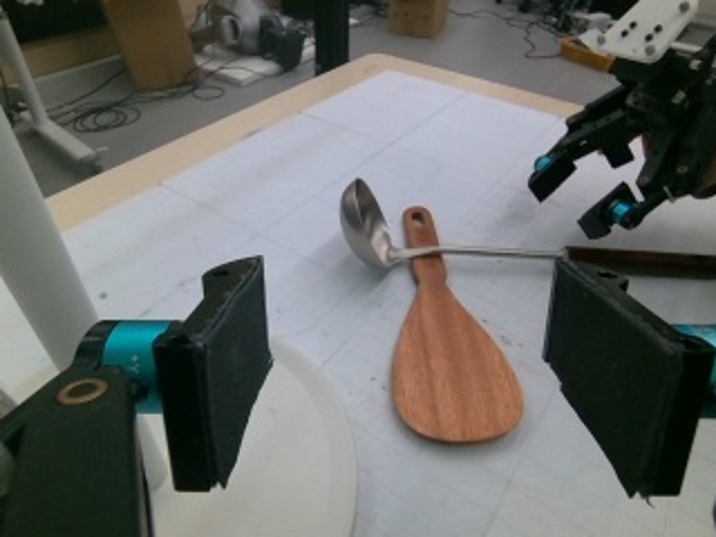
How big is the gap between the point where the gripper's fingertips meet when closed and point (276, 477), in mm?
167

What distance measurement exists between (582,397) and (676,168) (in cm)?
29.2

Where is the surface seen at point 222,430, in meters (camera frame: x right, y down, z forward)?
(-0.022, 0.026, 0.079)

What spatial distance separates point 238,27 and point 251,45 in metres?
0.098

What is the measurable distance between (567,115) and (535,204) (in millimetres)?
260

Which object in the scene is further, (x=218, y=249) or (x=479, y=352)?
(x=218, y=249)

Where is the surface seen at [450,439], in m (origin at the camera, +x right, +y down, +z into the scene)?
(0.050, 0.092, 0.260)

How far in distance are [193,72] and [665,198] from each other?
2328 millimetres

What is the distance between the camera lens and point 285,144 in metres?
0.522

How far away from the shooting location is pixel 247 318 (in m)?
0.093

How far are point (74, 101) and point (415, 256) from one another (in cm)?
222.8

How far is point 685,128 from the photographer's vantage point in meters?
0.321

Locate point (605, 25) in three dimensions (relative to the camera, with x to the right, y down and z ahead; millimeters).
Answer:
(1436, -1410, 2788)

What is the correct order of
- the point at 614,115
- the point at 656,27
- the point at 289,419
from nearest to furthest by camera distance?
the point at 289,419
the point at 656,27
the point at 614,115

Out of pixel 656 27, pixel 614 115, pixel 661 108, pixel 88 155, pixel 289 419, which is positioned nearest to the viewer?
pixel 289 419

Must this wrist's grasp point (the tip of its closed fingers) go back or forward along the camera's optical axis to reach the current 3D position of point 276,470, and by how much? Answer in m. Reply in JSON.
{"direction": "forward", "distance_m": 0.130}

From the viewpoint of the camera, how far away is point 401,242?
40.0 centimetres

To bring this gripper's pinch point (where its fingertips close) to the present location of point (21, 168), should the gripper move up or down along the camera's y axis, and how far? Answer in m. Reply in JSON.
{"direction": "up", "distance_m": 0.034}

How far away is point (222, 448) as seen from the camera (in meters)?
0.079

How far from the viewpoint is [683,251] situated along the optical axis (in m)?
0.405

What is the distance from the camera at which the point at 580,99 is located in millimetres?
2246

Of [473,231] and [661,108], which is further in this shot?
[473,231]

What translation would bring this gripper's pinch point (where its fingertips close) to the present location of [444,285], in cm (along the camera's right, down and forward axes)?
(5.2, 0.5, 23.9)

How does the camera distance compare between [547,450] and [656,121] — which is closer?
[547,450]

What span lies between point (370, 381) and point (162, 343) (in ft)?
0.774

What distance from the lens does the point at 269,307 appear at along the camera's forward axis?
34.2 cm

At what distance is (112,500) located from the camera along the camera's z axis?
1.93 inches
